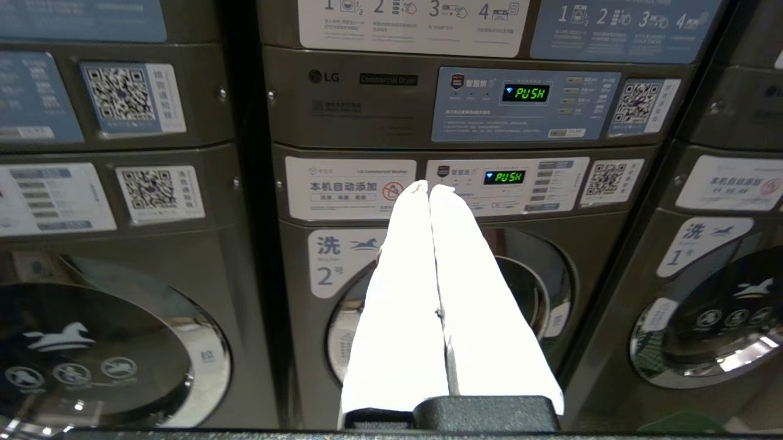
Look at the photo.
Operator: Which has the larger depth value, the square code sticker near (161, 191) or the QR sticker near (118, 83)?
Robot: The square code sticker is further away.
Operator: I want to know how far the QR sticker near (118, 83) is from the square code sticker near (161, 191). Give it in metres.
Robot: Somewhere around 0.153 m.
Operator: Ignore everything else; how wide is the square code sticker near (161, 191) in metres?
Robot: It measures about 0.102 m.
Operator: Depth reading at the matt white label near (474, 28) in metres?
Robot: Maybe 0.505 m.
